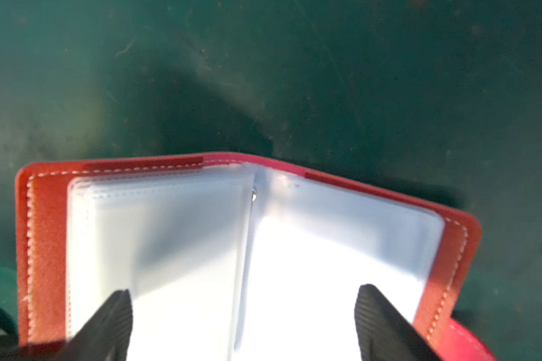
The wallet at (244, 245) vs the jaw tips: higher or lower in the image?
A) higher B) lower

A)

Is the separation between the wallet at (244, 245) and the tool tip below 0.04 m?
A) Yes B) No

A)

